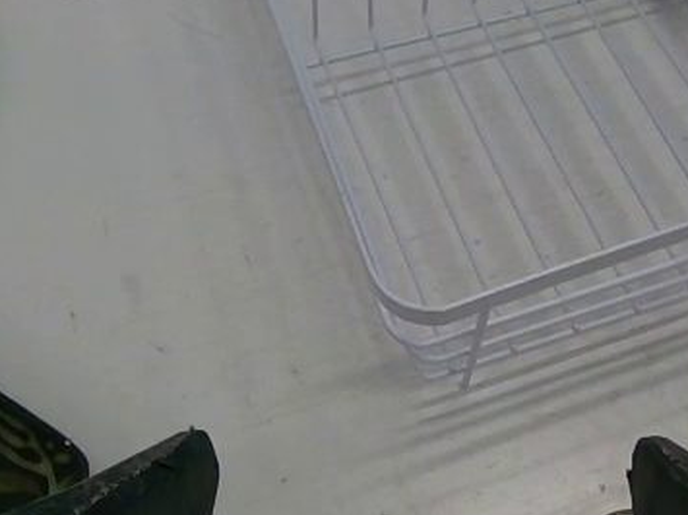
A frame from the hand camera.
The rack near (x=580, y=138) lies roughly 31.1 cm from the fingertips.
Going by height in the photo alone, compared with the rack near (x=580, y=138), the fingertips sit lower.
